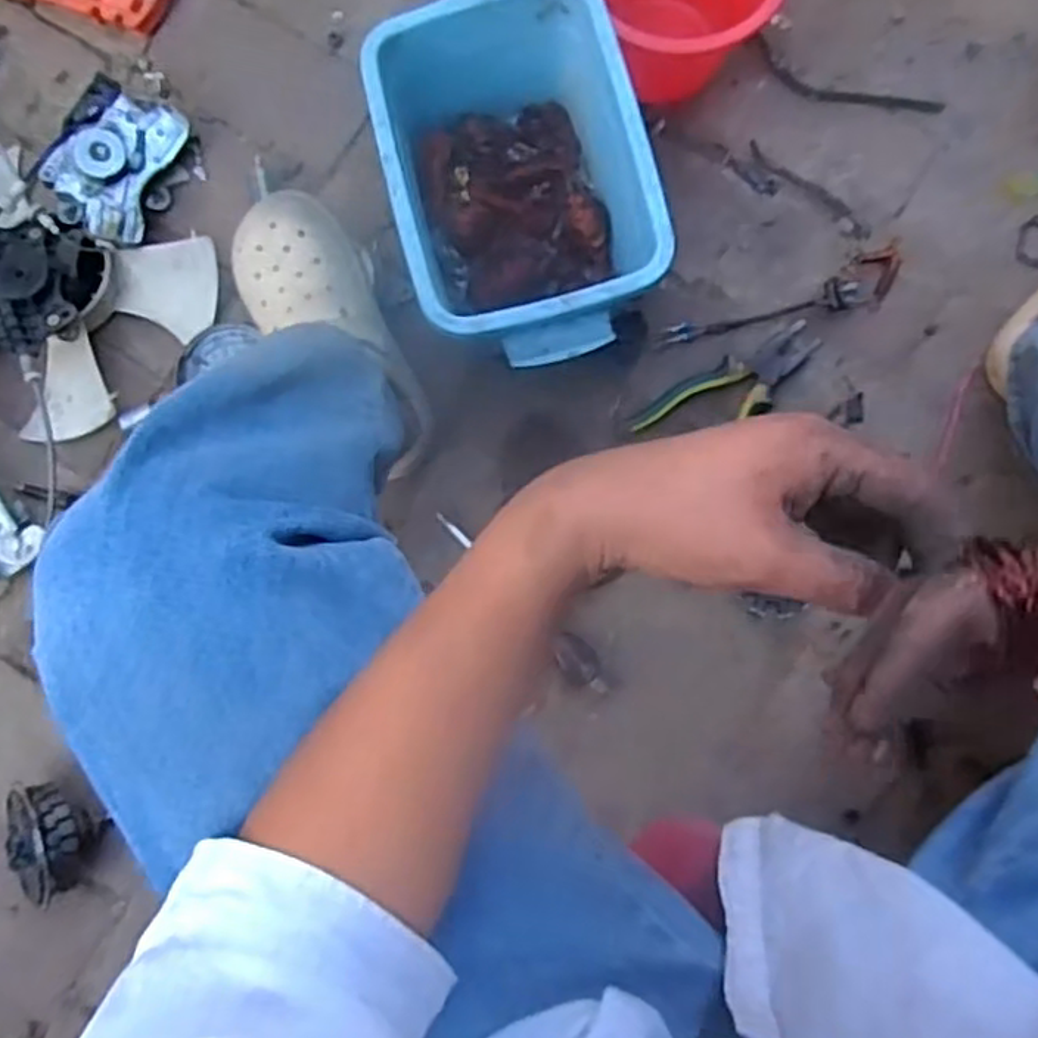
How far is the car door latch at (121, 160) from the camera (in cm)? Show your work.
Edge pixels: (160, 101), (94, 238)
Actual span ≈ 14.2 cm
Span in the image = √((160 - 94)² + (238 - 101)²) = 152 px
Focal length ≈ 890 px
Depth = focal length × actual span / span in the image = 890 × 14.2 / 152 = 83.1 cm
